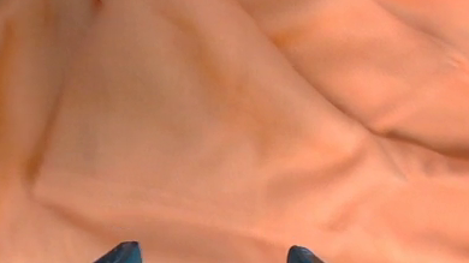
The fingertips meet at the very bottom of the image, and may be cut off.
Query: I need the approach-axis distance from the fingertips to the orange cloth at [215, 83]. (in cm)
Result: 7 cm.
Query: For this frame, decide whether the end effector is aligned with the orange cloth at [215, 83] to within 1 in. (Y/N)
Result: Y.
